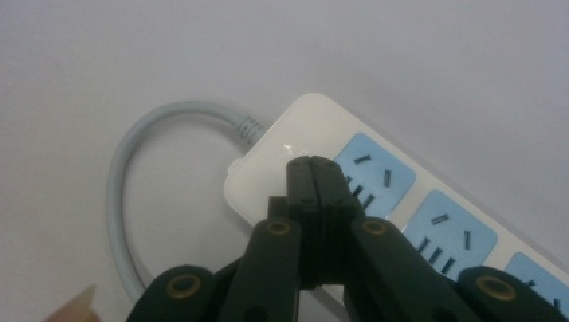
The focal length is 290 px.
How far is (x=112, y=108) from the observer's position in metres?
0.175

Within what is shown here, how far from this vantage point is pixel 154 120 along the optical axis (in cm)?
16.4

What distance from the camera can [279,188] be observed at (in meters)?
0.129

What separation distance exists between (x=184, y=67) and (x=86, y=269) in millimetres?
125

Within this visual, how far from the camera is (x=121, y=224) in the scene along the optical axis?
15.5cm

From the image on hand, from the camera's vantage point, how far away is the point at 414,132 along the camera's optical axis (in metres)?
0.167

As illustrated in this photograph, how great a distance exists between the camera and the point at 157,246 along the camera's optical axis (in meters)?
0.155

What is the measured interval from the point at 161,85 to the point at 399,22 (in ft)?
0.504

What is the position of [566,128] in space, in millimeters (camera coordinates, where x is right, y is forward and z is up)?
(161, 165, 19)

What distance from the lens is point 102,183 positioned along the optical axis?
0.538ft

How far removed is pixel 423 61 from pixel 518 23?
0.220ft

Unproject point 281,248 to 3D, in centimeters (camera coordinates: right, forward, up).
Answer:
(-0.1, 6.4, -1.9)

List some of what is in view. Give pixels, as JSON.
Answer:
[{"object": "cable", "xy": [118, 167]}]

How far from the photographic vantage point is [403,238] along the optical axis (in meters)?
0.067

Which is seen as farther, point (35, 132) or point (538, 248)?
point (35, 132)

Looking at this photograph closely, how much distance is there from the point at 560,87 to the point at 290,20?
0.166 m

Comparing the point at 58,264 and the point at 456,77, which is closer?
the point at 58,264

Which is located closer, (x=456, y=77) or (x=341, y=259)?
(x=341, y=259)
